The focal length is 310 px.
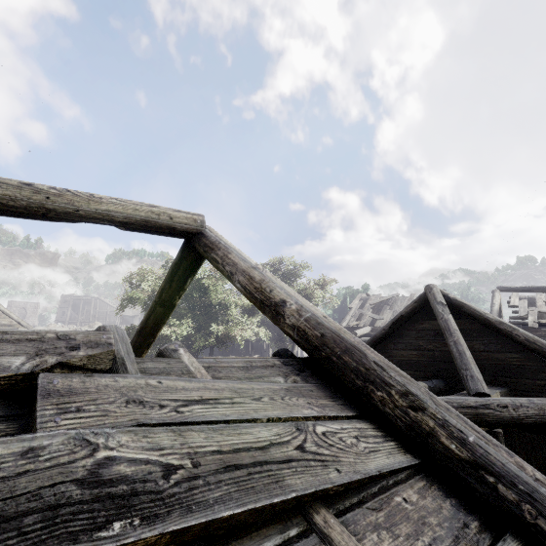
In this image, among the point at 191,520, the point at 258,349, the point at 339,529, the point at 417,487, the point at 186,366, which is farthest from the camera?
the point at 258,349

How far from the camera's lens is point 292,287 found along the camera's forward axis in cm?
2812

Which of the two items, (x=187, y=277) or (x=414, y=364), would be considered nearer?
(x=187, y=277)

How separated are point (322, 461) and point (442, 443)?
3.19 ft

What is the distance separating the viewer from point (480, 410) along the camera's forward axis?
15.1 feet

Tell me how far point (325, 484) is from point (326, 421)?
24.2 inches

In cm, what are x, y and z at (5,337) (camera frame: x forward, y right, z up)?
(158, -136, -33)

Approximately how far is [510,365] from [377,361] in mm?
9316

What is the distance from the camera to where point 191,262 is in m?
5.22

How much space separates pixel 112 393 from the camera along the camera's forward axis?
146cm

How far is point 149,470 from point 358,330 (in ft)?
65.1

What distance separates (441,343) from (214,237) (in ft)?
31.2

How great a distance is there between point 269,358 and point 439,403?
4.51 feet

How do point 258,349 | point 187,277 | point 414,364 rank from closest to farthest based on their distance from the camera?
1. point 187,277
2. point 414,364
3. point 258,349

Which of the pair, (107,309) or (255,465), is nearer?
(255,465)

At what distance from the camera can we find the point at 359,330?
1989cm

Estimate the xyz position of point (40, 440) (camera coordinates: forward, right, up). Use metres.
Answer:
(1.02, -0.77, -0.55)

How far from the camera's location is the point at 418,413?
217cm

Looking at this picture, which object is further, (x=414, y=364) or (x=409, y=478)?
(x=414, y=364)

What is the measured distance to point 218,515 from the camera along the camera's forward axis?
41.2 inches

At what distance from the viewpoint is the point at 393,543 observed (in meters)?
1.40

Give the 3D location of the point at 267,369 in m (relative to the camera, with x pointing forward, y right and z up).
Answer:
(2.64, -0.05, -0.82)

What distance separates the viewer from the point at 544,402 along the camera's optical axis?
4.55m
